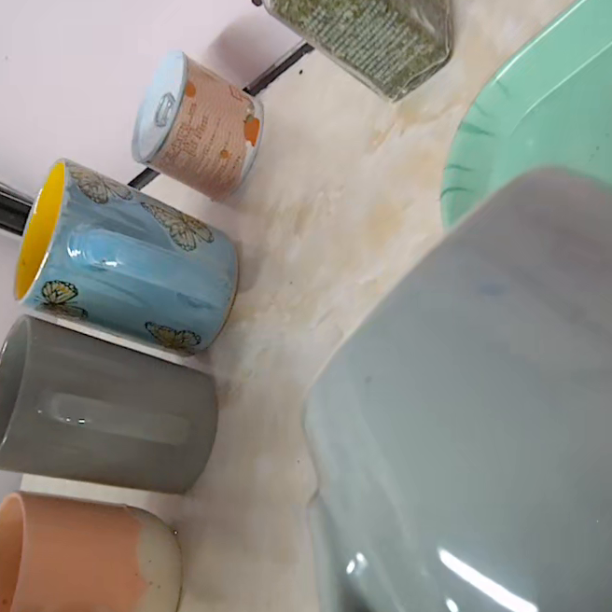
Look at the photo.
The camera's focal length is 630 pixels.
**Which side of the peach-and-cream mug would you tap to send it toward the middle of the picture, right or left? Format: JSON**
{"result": "left"}

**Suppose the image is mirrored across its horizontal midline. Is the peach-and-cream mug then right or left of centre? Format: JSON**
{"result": "left"}

